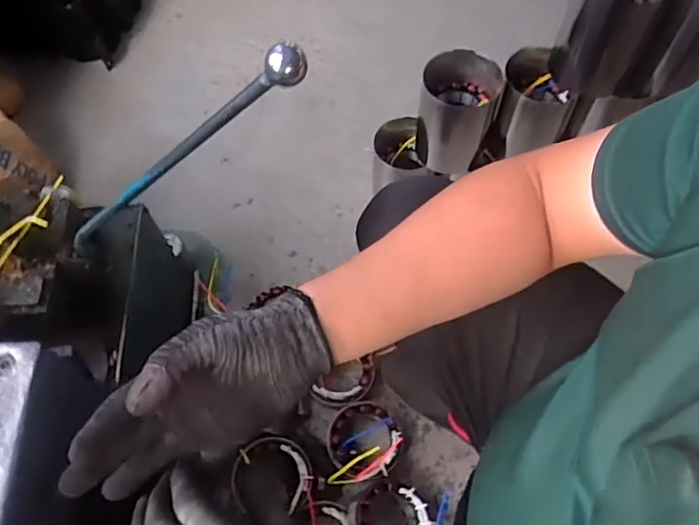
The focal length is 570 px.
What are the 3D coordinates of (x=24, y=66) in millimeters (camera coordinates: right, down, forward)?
(-743, -448, 1313)

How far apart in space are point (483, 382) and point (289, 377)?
0.254m

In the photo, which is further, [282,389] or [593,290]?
[593,290]

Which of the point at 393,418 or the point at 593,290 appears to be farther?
the point at 393,418

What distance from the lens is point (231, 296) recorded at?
1040 millimetres

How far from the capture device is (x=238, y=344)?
14.46 inches

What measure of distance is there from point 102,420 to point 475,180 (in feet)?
1.082

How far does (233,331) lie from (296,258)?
2.341 ft

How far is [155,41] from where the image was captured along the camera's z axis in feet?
4.503

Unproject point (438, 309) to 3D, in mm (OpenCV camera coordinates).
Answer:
(71, 37, 454)

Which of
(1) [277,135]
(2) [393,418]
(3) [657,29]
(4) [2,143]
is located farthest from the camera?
(1) [277,135]

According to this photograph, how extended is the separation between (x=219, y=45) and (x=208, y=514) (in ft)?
3.650

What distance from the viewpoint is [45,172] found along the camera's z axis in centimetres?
109.0

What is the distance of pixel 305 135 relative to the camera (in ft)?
4.059

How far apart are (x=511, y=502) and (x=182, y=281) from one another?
2.470 ft

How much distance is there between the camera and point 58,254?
0.705 meters

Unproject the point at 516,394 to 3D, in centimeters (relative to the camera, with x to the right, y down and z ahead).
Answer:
(16.2, 12.8, 54.9)

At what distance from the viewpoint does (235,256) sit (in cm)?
105.9

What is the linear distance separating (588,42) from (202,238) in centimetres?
71.6

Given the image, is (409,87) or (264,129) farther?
(409,87)

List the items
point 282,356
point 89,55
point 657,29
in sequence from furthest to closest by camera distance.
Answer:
point 89,55 > point 657,29 > point 282,356

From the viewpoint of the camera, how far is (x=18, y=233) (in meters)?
0.657

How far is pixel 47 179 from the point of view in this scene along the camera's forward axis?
1.093 metres
